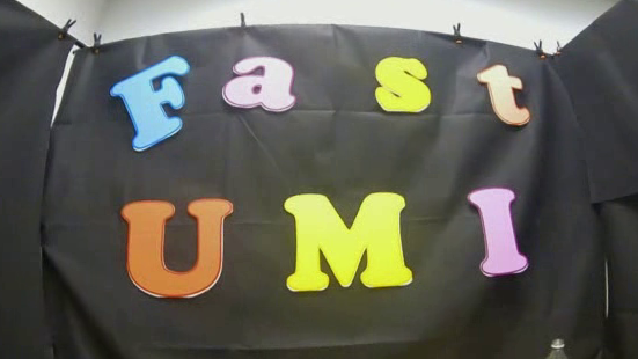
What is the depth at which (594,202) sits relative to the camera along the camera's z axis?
99.9 cm

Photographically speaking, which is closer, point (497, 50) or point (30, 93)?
point (30, 93)

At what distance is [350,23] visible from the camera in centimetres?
131.3

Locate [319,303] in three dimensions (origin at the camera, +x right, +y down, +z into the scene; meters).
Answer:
(0.001, 0.357, 0.889)

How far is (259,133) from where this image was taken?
1062 mm

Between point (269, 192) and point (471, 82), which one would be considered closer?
point (269, 192)

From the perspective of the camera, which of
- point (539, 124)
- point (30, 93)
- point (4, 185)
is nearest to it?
point (4, 185)

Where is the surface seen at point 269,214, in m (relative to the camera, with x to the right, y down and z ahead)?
(-0.132, 0.105, 0.973)

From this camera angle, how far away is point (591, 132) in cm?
104.0

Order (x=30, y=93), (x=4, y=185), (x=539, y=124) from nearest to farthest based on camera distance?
(x=4, y=185) → (x=30, y=93) → (x=539, y=124)

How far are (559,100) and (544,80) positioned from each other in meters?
0.103

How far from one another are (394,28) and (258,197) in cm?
85.8

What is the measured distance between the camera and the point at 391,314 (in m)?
0.887

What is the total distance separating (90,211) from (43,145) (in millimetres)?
291

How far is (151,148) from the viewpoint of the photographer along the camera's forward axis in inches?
39.42

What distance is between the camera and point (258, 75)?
113.2 cm

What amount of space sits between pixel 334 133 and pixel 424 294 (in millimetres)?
572

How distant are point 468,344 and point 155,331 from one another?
84.1 cm

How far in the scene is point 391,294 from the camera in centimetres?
91.0

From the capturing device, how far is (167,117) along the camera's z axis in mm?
1047

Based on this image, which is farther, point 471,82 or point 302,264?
point 471,82

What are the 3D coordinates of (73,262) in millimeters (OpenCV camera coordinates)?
(-672, 222, 827)

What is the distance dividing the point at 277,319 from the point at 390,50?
103.2cm
